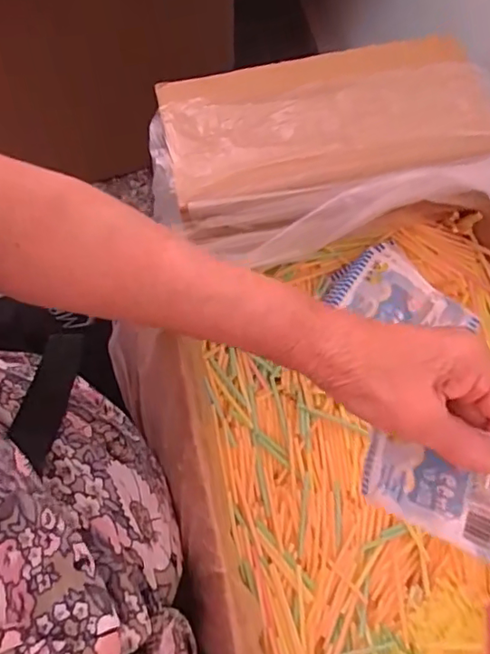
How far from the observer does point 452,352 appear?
27.3 centimetres

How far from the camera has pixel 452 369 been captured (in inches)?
10.72

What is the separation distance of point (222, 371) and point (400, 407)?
0.197 meters

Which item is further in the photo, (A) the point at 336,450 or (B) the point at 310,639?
(A) the point at 336,450

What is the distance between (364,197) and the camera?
1.173ft

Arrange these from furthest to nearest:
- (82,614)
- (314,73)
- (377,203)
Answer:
(314,73), (377,203), (82,614)

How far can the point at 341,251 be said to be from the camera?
0.460 metres

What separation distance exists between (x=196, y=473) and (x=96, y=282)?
0.133 m

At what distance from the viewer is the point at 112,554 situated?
0.948 ft

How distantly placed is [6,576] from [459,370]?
0.223 metres

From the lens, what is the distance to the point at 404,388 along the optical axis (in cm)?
26.8

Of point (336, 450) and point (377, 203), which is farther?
point (336, 450)

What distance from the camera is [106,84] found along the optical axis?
803 mm

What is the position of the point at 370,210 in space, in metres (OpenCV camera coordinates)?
(0.086, -0.081, 0.366)

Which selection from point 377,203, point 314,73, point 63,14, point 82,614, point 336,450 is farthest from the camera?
point 63,14

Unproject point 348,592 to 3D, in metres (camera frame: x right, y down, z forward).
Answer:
(0.074, 0.188, 0.408)

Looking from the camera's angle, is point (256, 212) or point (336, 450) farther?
point (336, 450)

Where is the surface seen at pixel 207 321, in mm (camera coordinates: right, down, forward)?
(-19, -5, 286)

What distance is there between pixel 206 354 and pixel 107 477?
14.7 cm

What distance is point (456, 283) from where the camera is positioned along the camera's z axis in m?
0.463

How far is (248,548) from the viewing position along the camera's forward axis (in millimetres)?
411

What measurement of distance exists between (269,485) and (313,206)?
8.41 inches

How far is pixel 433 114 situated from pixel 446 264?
13.8 centimetres
